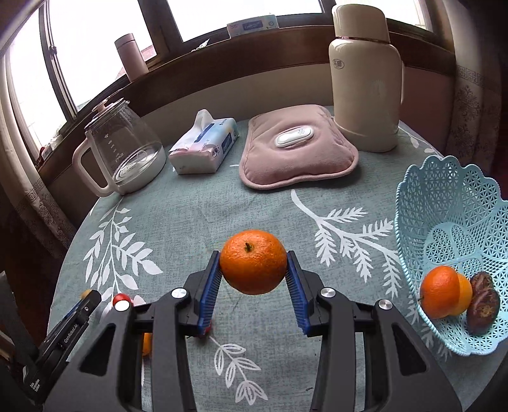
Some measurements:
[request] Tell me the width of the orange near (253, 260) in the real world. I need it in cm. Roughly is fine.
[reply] Approx. 4 cm.
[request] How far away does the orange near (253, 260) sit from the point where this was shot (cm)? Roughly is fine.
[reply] Approx. 10 cm.
